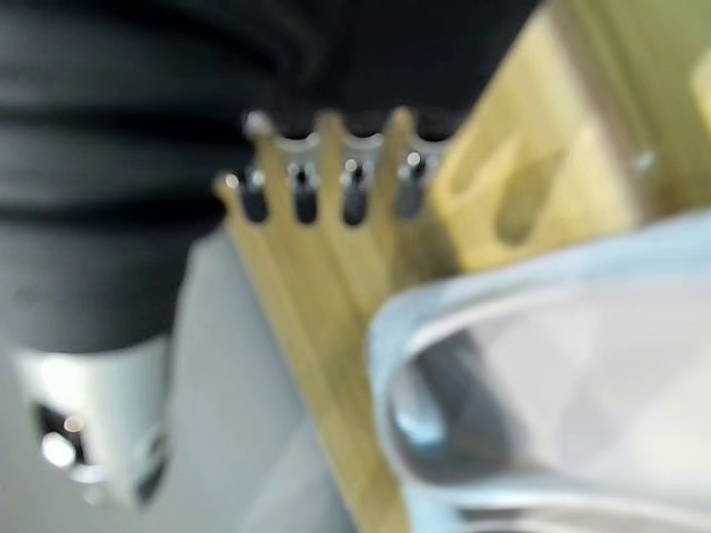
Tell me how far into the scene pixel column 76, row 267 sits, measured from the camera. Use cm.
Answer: Depth: 6.6 cm.
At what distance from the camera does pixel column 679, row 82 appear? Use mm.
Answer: About 150 mm from the camera.
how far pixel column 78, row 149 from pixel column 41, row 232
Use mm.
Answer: Around 18 mm, point to point.
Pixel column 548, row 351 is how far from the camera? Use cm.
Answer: 18.7 cm or so.
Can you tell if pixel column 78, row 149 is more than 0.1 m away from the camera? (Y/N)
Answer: N
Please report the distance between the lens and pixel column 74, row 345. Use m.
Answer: Depth: 0.079 m.
